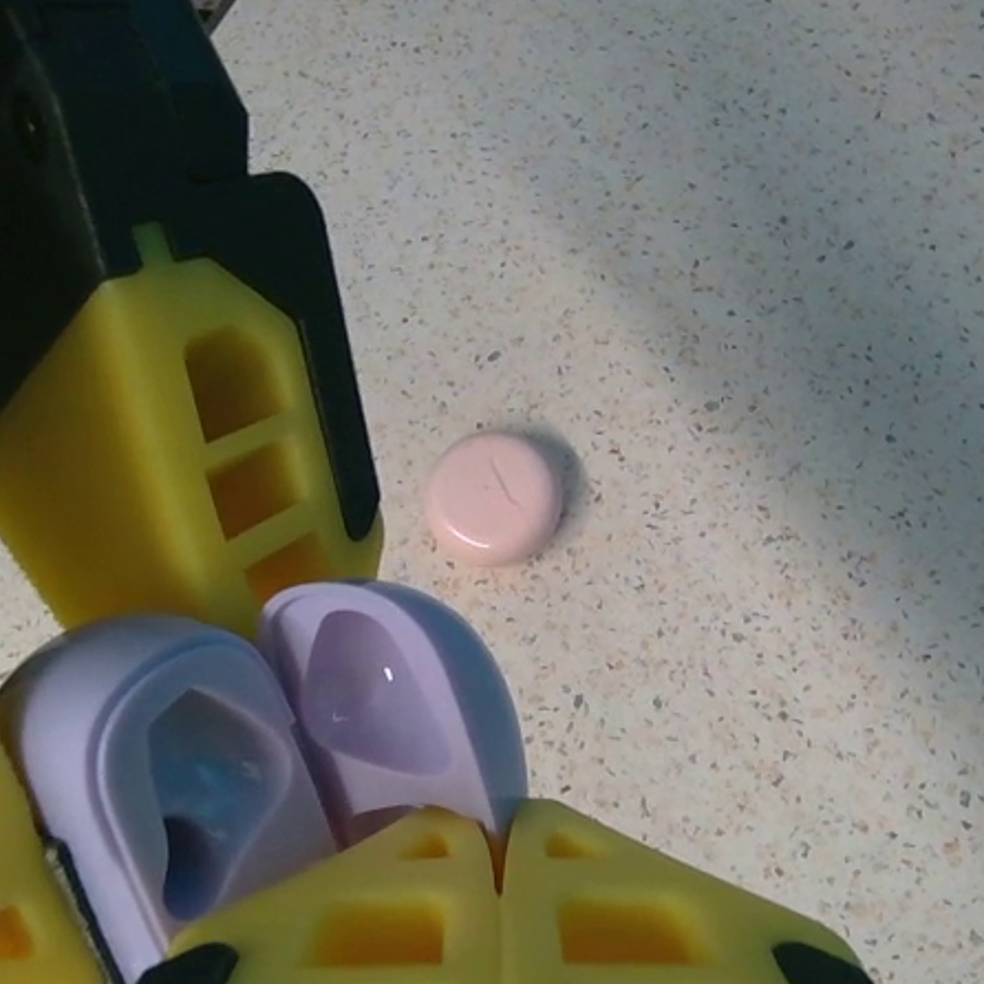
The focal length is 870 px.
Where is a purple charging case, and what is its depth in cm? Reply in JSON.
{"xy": [188, 797], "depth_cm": 7.6}
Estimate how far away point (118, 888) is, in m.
0.071
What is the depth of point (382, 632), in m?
0.080
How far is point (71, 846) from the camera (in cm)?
7.1
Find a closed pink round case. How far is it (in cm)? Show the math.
Pixel: (495, 493)
Endpoints: (426, 498), (563, 498)
Apparent span = 563 - 426 = 137 px
Physical span ≈ 4.8 cm
Depth = focal length · physical span / apparent span = 870 · 4.8 / 137 = 30.5 cm
